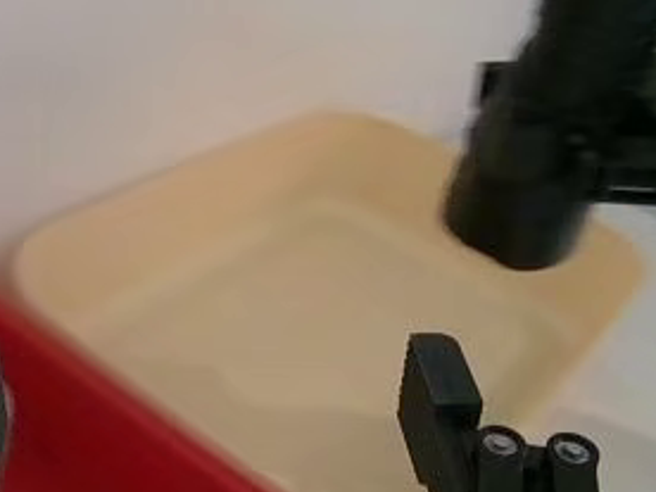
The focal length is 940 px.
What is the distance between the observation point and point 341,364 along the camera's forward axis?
630 mm

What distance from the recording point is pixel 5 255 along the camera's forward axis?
1.587 feet

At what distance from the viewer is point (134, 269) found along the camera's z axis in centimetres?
56.7

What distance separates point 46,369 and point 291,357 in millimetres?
207

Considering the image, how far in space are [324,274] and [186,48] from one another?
23.8 centimetres

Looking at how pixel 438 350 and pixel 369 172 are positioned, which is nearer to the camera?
pixel 438 350

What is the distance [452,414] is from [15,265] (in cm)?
36.1

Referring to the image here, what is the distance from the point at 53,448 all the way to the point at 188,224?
0.642 feet

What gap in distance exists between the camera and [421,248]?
76.7cm

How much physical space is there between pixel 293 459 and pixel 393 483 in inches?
2.37

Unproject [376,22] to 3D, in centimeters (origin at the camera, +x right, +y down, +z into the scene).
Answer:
(3.2, -15.8, 68.5)

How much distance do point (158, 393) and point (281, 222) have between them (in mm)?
209

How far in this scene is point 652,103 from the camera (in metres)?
0.369

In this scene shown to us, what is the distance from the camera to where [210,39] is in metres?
0.549

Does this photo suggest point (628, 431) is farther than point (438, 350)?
Yes

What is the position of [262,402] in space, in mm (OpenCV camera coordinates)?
(-40, 96, 571)

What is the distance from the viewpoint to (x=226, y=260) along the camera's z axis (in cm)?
65.9

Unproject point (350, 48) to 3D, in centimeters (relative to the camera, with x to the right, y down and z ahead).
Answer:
(1.4, -13.9, 67.6)

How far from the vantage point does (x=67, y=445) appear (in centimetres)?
45.3

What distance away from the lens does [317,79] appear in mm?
662
